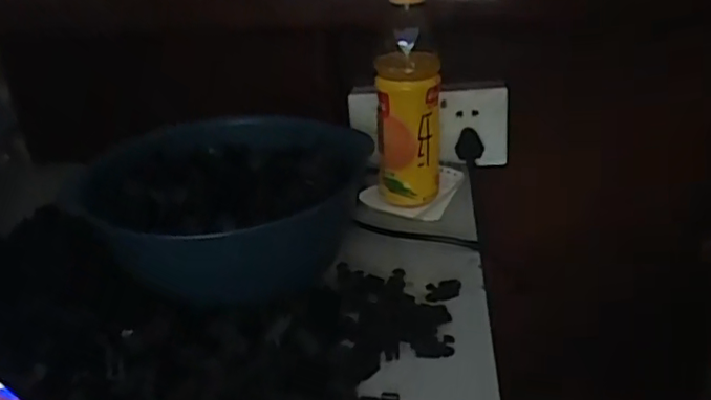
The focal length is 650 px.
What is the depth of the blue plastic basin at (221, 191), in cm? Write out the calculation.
Edge pixels: (61, 197), (357, 183)
Real size ≈ 22.9 cm
Size in pixels = √((357 − 61)² + (197 − 183)²) = 296 px
Distance = focal length × real size ÷ size in pixels = 650 × 22.9 ÷ 296 = 50.3 cm
